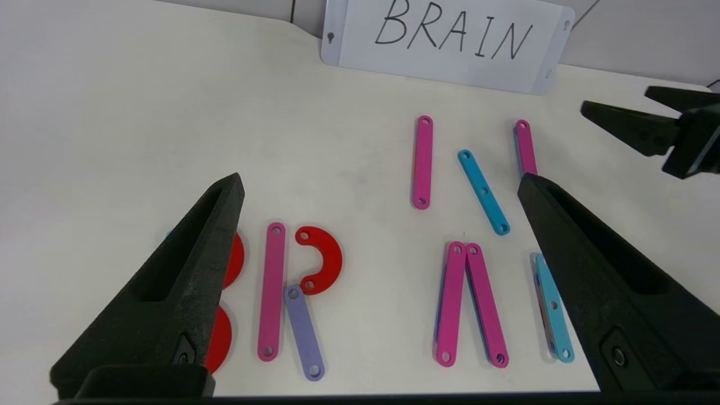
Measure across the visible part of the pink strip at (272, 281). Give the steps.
Real size ≈ 12.8 cm
Edge pixels: (267, 361), (277, 222)
Size in pixels = √((277 − 267)² + (361 − 222)²) = 139 px
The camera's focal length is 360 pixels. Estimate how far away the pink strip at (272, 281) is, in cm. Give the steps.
Depth = focal length × real size ÷ size in pixels = 360 × 12.8 ÷ 139 = 33.2 cm
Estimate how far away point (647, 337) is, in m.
0.07
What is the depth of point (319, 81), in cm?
45.7
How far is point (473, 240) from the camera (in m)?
0.42
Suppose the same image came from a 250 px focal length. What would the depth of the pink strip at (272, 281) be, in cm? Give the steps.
Depth = focal length × real size ÷ size in pixels = 250 × 12.8 ÷ 139 = 23.0 cm
